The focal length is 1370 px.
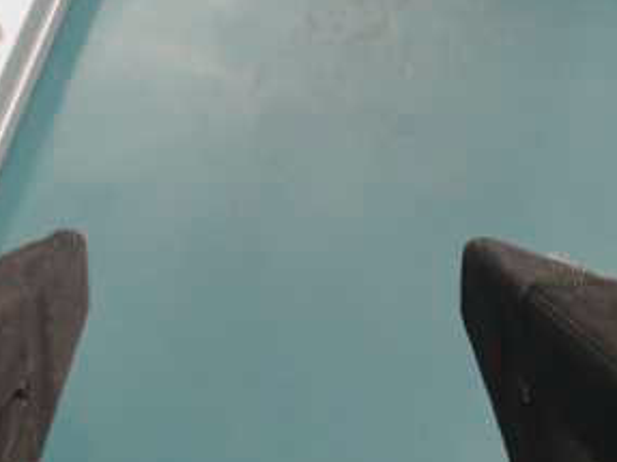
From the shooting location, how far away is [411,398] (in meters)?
0.287

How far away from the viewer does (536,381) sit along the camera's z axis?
0.460 feet

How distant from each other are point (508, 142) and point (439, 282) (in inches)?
1.72

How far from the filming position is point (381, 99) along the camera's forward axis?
327mm

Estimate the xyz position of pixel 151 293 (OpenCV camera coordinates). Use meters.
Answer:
(-0.033, 0.013, 0.290)

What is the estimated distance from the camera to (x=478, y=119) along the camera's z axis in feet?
1.076

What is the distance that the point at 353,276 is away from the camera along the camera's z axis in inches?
11.82

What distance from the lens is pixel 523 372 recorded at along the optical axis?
144 mm

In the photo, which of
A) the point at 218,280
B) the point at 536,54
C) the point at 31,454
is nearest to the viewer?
the point at 31,454

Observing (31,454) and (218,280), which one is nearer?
(31,454)

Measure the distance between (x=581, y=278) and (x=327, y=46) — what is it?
0.649ft

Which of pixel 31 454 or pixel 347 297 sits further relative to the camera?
pixel 347 297

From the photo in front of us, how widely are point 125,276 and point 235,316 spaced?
2.5 centimetres

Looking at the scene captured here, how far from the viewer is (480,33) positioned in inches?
13.49

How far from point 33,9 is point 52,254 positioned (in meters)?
0.158

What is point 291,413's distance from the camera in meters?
0.281

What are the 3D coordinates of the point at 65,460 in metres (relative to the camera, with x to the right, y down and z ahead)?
(-0.048, 0.045, 0.268)

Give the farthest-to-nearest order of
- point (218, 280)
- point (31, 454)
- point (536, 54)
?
point (536, 54) → point (218, 280) → point (31, 454)

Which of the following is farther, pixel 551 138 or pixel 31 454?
pixel 551 138

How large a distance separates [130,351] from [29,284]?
14.8 cm

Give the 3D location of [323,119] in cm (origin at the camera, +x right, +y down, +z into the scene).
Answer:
(0.4, -2.6, 32.1)

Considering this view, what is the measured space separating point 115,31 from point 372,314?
9.4 cm

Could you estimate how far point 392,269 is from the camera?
30.2 cm
